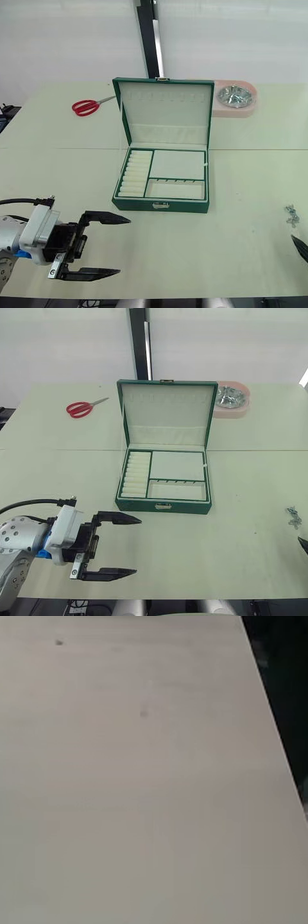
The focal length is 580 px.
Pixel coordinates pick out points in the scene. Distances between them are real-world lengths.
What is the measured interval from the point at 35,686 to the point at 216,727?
108 millimetres

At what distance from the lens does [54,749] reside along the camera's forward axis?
29.1 cm

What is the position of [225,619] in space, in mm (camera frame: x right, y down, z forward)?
(50, -107, 399)

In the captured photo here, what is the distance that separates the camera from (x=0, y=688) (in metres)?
0.33

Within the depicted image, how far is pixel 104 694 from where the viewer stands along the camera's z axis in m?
0.33

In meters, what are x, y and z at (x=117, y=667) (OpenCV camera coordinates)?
(-0.023, -0.063, 0.349)

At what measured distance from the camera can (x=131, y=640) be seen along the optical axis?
0.38m

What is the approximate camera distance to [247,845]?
0.25 meters

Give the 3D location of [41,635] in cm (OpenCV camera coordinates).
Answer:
(-7.5, -9.0, 37.4)

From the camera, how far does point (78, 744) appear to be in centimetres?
29.5

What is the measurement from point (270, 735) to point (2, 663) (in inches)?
6.59

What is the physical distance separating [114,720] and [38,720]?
0.04 meters

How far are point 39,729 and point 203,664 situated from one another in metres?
0.11

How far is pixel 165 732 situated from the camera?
30.6 centimetres

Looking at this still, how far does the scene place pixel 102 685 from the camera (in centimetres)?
33.5

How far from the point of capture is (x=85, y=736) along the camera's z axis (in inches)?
11.82

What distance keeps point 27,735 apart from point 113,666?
3.13 inches
